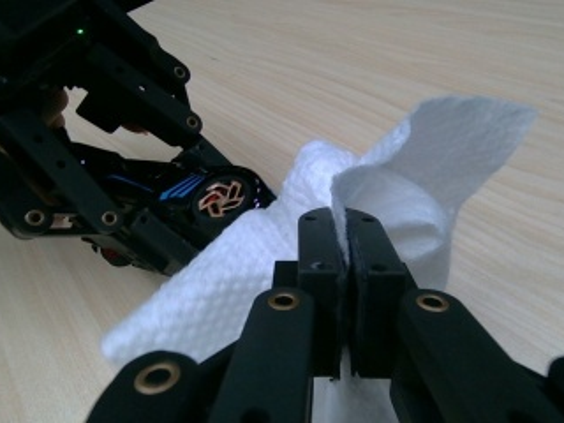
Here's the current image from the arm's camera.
### From the camera, how far is the spot at pixel (80,110)? [millimeters]
~177 mm.

### From the camera, how far is the spot at pixel (506,80)? [millimeters]
~254 mm.

### From the camera, how far is the spot at pixel (381,288)? [millimeters]
~71 mm.

### From the camera, how far is the spot at pixel (78,92)? [millimeters]
~374 mm.

### From the camera, how far is the spot at pixel (538,196)? [millimeters]
~186 mm.

### From the camera, how far is the spot at pixel (293,27)? [millimeters]
~376 mm.

